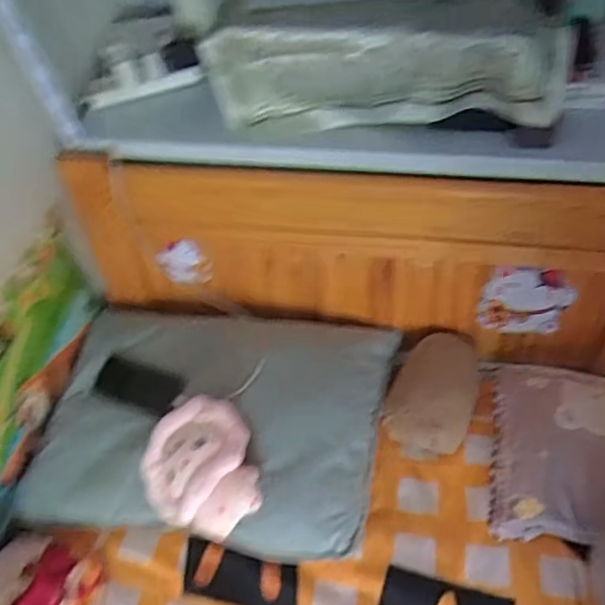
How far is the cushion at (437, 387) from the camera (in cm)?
105.9
